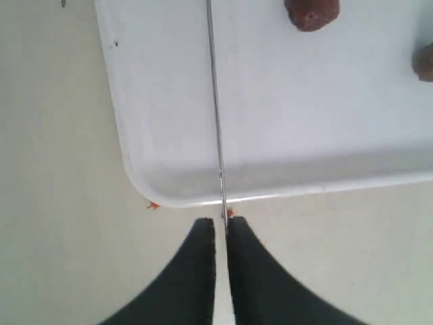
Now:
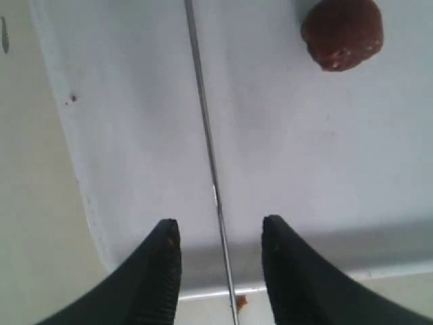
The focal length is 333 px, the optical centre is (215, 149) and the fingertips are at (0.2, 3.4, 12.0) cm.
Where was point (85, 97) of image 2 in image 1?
[125, 43]
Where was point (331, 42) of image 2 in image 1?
[304, 7]
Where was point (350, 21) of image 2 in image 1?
out of view
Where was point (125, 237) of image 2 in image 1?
[148, 160]
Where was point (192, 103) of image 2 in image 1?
[204, 53]
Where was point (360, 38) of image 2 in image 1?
[322, 5]
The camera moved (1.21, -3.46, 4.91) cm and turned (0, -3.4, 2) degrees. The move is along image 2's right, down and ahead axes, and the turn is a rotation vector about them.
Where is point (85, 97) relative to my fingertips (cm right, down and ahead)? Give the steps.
Match in image 1: (125, 43)
Lens distortion: small
Corrected for the turn = (125, 43) rotated by (0, 3.4, -2) degrees = (142, 47)
Shift in x = 142 − 85 = 57 px
Pixels from centre = 142 − 215 = -73 px
Depth = (focal length × move right − pixels from centre × move ahead) / shift = (333 × 1.21 − (-73) × 4.91) / 57 = (402.93 − (-358.43)) / 57 = 761.36 / 57 = 13.4 cm
Right of the camera = (x − centre x) × depth / focal length = (85 − 215) × 13.4 / 333 = -5.2 cm
Down from the camera = (y − centre y) × depth / focal length = (97 − 149) × 13.4 / 333 = -2.1 cm
From the fingertips = (right, down, depth) − fingertips = (-5.2, -2.1, 13.4) − (0.2, 3.4, 12.0) = (-5.4, -5.5, 1.4) cm
Between the fingers? no
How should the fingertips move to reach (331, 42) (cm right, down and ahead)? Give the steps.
Match in image 1: (304, 7)
Lens distortion: small
Corrected for the turn = (304, 7) rotated by (0, 3.4, -2) degrees = (320, 1)
Shift in y = 1 − 42 = -41 px
Pixels from centre = 1 − 149 = -148 px
Depth = (focal length × move down − pixels from centre × move ahead) / shift = (333 × (-3.46) − (-148) × 4.91) / (-41) = (-1152.18 − (-726.68)) / (-41) = -425.5 / (-41) = 10.4 cm
Right of the camera = (x − centre x) × depth / focal length = (331 − 215) × 10.4 / 333 = 3.6 cm
Down from the camera = (y − centre y) × depth / focal length = (42 − 149) × 10.4 / 333 = -3.3 cm
From the fingertips = (right, down, depth) − fingertips = (3.6, -3.3, 10.4) − (0.2, 3.4, 12.0) = (3.4, -6.7, -1.6) cm
Between the fingers? no
